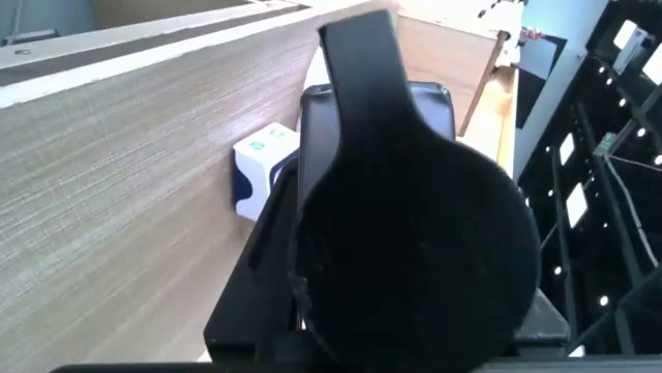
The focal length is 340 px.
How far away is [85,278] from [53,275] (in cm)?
2.9

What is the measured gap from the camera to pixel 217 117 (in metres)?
0.348

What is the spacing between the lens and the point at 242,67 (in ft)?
1.151

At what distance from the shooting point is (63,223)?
23.9 cm

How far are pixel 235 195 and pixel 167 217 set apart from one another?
0.112 m

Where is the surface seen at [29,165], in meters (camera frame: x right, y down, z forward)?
(-0.181, -0.011, 0.204)

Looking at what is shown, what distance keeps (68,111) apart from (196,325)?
0.370 m

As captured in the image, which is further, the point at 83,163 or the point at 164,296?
the point at 164,296

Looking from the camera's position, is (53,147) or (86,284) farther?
(86,284)

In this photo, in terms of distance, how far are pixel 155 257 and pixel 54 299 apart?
0.095 m

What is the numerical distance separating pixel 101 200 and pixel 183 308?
227 mm

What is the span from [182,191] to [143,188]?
5.1 centimetres

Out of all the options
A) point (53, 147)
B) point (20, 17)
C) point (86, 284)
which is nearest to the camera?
point (53, 147)

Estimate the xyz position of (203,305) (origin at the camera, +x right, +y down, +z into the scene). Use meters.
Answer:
(-0.178, 0.172, 0.479)

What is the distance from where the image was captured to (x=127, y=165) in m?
0.269

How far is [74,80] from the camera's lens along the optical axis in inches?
8.25

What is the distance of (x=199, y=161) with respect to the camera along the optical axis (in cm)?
34.8

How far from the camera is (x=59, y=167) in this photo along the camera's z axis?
0.725 feet

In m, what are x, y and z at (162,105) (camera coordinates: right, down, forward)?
(-0.136, -0.064, 0.276)

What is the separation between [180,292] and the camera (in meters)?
0.415

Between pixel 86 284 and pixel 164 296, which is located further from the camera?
pixel 164 296

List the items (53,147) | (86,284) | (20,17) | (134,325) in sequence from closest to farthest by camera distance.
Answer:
(53,147), (86,284), (134,325), (20,17)

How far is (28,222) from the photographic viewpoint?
217mm
